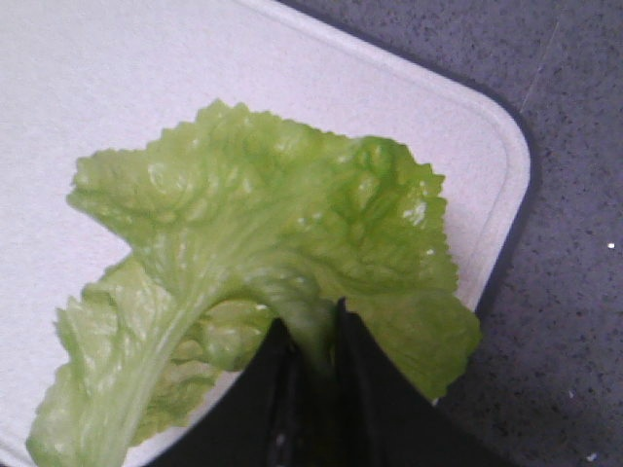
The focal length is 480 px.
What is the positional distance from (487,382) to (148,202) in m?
0.150

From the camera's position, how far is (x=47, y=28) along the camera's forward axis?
9.31 inches

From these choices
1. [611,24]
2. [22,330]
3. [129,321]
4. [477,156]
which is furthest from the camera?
[611,24]

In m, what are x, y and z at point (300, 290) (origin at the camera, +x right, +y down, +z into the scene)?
(-0.002, 0.017, 0.118)

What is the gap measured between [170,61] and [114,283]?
0.138 metres

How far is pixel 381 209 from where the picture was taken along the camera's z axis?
14.9 cm

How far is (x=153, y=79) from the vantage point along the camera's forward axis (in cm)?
23.0

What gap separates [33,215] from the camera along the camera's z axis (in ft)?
0.678

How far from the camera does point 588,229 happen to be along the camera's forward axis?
220 mm

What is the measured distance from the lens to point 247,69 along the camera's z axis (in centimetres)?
23.3

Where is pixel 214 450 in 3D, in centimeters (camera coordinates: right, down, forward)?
(-1.3, 3.1, 6.5)

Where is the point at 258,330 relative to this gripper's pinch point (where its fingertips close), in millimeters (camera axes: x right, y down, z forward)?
(-16, -4, 5)

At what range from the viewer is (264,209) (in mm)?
132

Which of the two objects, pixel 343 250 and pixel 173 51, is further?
pixel 173 51

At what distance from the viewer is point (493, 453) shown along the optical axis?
0.063 metres

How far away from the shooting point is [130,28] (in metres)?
0.238

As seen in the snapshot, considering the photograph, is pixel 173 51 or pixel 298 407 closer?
pixel 298 407

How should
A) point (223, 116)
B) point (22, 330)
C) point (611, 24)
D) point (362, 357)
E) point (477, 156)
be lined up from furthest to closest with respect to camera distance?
point (611, 24) > point (477, 156) > point (22, 330) > point (223, 116) > point (362, 357)

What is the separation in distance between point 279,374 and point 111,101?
184 millimetres

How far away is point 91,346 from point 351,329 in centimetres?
7.4

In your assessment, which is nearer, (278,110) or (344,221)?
(344,221)

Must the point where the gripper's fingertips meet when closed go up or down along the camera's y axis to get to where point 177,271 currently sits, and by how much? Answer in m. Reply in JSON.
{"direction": "up", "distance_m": 0.019}

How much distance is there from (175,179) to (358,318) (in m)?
0.066

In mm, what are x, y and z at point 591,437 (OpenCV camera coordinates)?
(112, 85, 191)

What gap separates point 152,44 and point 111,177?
0.407 ft

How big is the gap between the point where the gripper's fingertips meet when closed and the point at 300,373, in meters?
0.018

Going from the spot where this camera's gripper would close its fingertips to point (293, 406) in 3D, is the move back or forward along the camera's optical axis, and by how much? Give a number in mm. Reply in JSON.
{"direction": "back", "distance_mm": 26}
